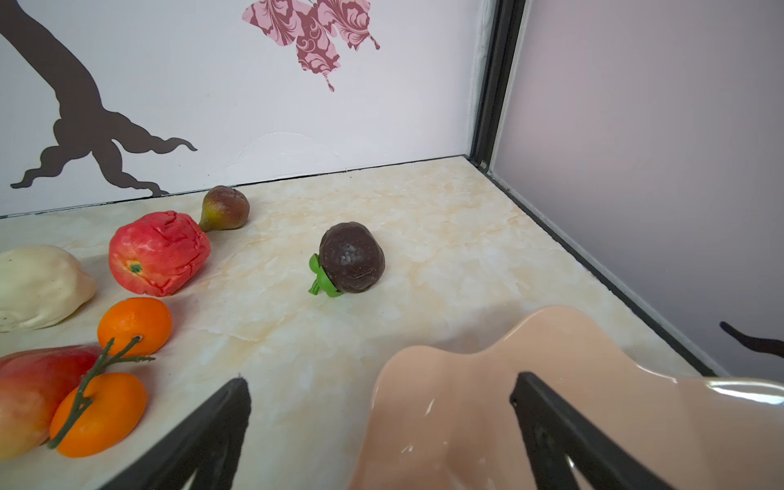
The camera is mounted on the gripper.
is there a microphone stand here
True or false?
False.

